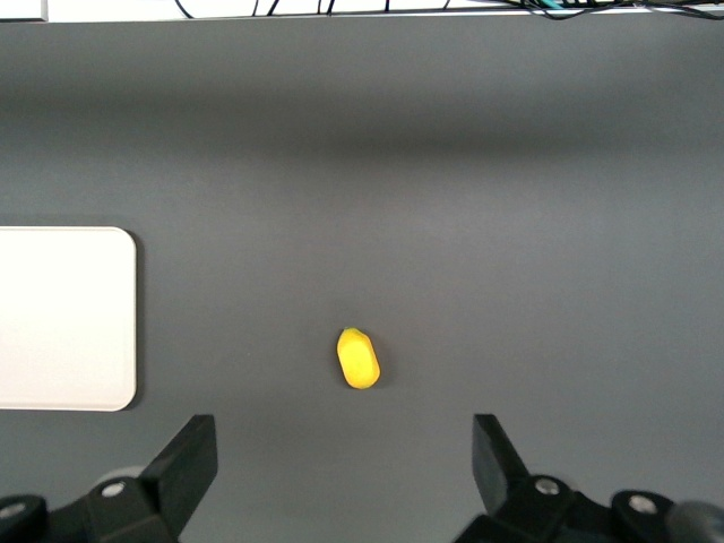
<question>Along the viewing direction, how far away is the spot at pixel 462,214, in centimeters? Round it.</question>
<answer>About 60 centimeters from the camera.</answer>
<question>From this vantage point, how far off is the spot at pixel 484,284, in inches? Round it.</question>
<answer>Roughly 24 inches from the viewpoint.</answer>
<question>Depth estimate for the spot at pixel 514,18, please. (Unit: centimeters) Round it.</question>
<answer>It's roughly 59 centimeters from the lens.</answer>
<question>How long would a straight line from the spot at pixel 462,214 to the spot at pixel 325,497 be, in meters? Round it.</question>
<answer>0.43 meters or so.</answer>
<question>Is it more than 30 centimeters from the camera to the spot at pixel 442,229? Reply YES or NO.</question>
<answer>YES</answer>
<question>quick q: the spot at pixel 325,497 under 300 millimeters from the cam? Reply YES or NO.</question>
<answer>NO</answer>
